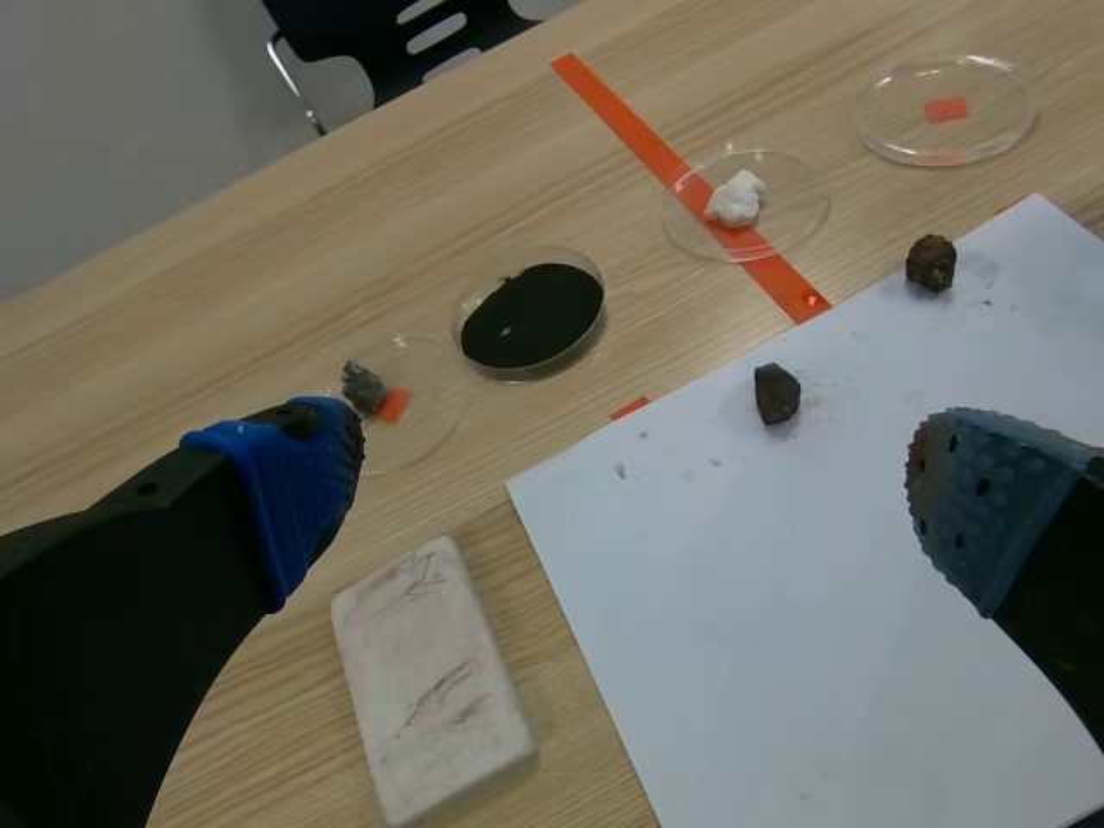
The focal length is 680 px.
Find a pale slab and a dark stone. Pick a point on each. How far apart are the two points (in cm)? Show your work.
Pale slab: pixel (432, 682), depth ≈ 27.1 cm
Dark stone: pixel (777, 395), depth ≈ 29.8 cm
Offset across the image ≈ 18.7 cm
Depth offset = 29.8 - 27.1 = 2.7 cm
Total distance = sqrt(offset across the image^2 + depth offset^2) = sqrt(18.7^2 + 2.7^2) = 18.9 cm
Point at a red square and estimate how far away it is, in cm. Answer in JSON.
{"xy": [944, 109], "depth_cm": 38.7}
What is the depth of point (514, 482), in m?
0.328
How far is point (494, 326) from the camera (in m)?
0.387
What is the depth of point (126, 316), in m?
0.491
